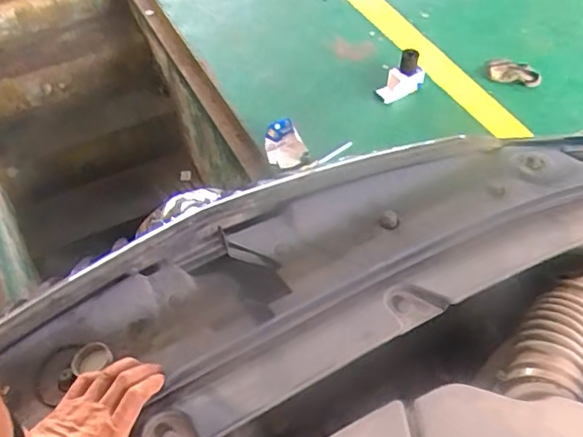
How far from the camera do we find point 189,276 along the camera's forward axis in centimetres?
69.6

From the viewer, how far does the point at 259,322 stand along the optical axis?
2.155ft

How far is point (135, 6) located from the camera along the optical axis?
2.45 metres

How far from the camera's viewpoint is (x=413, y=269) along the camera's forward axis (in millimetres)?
671

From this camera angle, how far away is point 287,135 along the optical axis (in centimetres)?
177.0

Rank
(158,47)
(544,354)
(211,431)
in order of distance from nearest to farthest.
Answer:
(211,431)
(544,354)
(158,47)

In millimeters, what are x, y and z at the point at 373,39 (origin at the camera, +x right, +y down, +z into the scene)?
(314, -684, 2155)

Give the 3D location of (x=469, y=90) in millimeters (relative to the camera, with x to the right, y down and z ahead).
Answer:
(620, -444, 1965)

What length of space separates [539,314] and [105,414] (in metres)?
0.48

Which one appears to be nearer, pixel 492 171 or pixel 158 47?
pixel 492 171

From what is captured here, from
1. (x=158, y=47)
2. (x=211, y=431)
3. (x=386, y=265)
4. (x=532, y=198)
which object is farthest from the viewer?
(x=158, y=47)

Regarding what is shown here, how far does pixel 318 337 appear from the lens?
607 millimetres

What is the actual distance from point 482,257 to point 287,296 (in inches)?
9.46

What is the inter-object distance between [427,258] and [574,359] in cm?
18.8

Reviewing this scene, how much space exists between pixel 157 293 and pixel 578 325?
18.96 inches

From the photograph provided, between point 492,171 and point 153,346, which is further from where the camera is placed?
point 492,171

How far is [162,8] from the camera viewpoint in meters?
2.35

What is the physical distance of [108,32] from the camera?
2.47 metres

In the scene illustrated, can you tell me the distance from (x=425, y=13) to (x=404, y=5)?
214 millimetres

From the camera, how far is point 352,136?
201.4 centimetres

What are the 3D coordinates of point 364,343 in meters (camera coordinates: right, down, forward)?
(0.076, 0.130, 0.588)

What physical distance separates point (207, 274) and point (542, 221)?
0.43 meters

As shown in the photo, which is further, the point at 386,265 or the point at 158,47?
the point at 158,47
